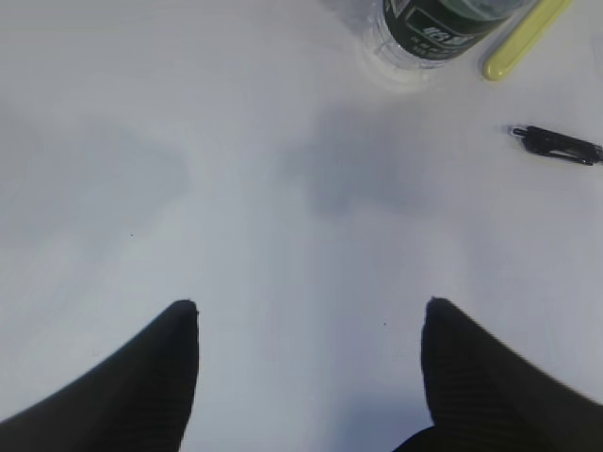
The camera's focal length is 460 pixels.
Input: What's the range from the camera to pixel <162, 80>?
Output: 27 cm.
Input: How far away from the viewer does pixel <58, 291> sit?
Output: 26 cm.
Input: Determine whether pixel <61, 30> or pixel <596, 302> is closer to the camera.
Output: Pixel <61, 30>.
Input: How far does the camera sit from pixel <281, 155>?
Output: 28 cm.
Input: Length of the straight line joining pixel <162, 80> and pixel <285, 158>?
Output: 8 cm.
Input: How much distance separates the camera from pixel <285, 158>?
Output: 28 cm.
Input: how far away is pixel <188, 189> from the camera in this shot
Output: 27 cm.
